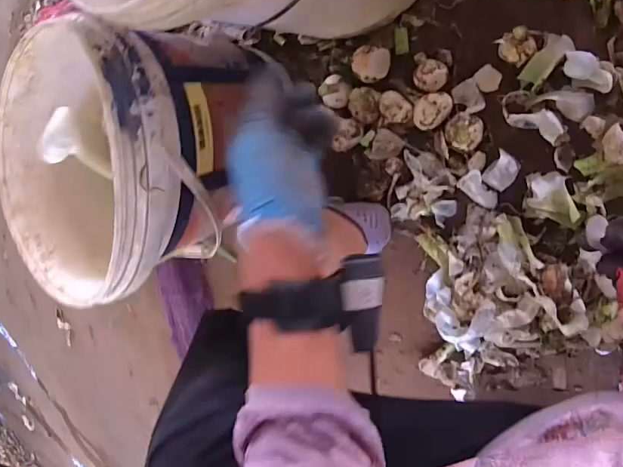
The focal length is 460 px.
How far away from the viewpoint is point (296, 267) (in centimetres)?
31.6

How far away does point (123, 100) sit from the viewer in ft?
1.213

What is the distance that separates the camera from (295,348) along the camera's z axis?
31.7cm

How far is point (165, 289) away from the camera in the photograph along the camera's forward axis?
33.80 inches

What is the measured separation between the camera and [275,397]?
0.303 meters

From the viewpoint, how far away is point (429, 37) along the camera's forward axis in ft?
1.793

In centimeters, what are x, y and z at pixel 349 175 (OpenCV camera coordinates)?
(5.3, -8.1, 64.7)

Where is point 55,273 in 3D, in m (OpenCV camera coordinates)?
(-0.331, 0.048, 0.520)

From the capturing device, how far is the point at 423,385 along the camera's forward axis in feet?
2.362

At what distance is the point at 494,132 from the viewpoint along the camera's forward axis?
0.537 metres

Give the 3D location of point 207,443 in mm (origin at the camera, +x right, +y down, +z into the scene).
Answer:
(-96, 169, 351)

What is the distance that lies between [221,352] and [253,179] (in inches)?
7.67

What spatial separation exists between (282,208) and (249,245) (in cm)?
3.4

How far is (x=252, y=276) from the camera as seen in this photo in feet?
1.060

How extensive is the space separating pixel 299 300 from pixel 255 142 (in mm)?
116
